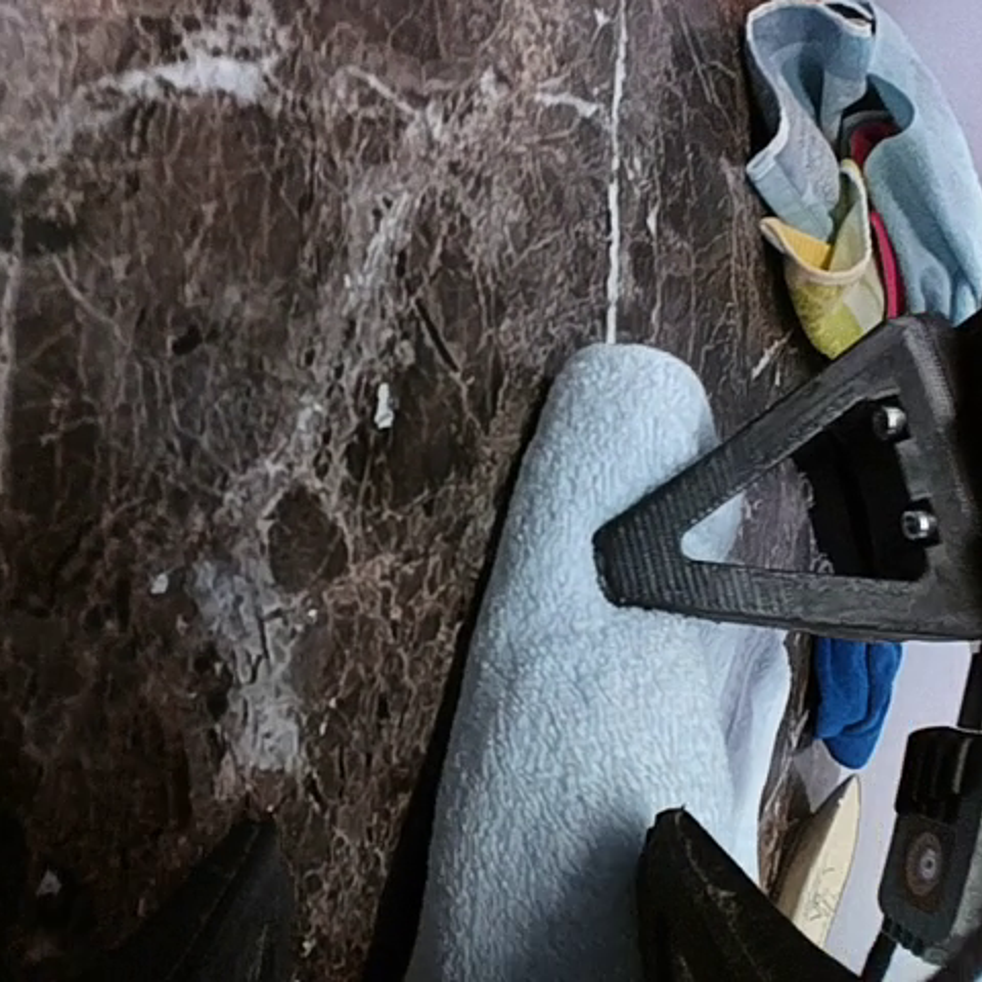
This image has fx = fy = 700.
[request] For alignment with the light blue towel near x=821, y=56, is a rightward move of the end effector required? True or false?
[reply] true
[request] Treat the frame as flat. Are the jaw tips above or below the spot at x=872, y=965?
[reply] above
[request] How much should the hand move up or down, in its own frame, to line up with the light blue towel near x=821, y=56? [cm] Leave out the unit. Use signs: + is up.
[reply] 17.8
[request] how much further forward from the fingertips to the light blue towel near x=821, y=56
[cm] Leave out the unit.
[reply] 32.7
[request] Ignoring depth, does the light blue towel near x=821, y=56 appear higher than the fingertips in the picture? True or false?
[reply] true
